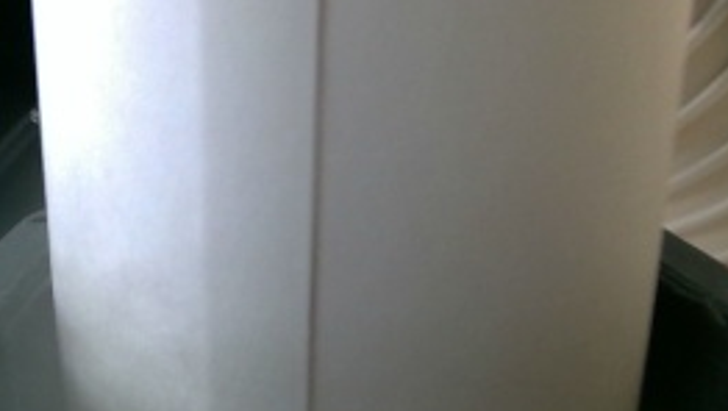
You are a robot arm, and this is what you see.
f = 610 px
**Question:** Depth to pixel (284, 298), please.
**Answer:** 5.3 centimeters

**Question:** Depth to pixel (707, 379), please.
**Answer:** 7.5 centimeters

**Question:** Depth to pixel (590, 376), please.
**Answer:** 6.4 centimeters

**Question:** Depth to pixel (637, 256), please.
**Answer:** 6.5 centimeters

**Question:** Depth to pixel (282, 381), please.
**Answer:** 5.5 centimeters

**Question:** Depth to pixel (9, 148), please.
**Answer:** 112.1 centimeters

